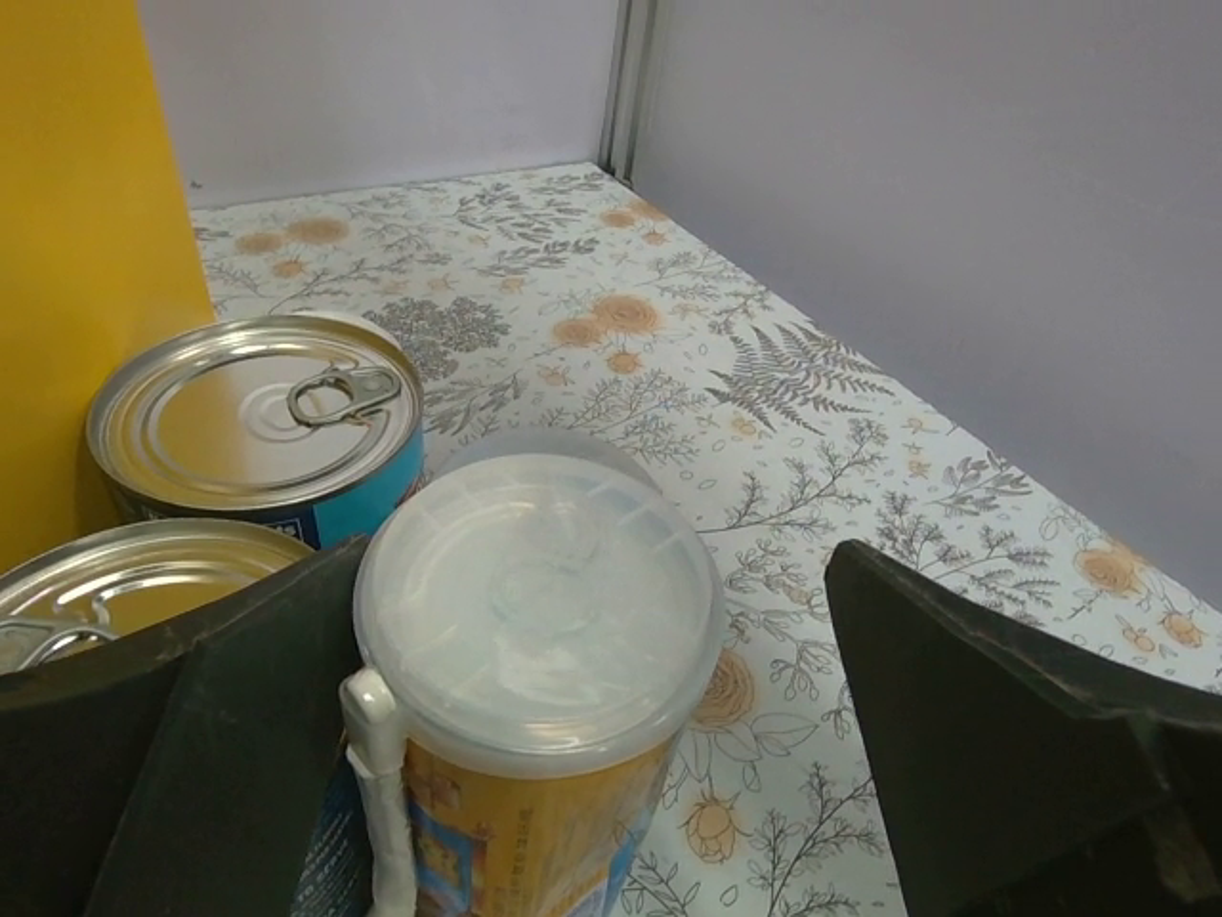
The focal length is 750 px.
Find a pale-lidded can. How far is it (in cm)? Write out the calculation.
Location: (541, 616)
Edges: (346, 684), (705, 684)
Size in pixels = 705 − 346 = 359 px
Physical size ≈ 5.8 cm
Depth = focal length × physical size ÷ size in pixels = 750 × 5.8 ÷ 359 = 12.1 cm
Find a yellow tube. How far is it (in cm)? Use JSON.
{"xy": [100, 262], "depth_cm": 19.6}
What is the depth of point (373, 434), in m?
0.207
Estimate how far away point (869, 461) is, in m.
0.400
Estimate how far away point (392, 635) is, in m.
0.121
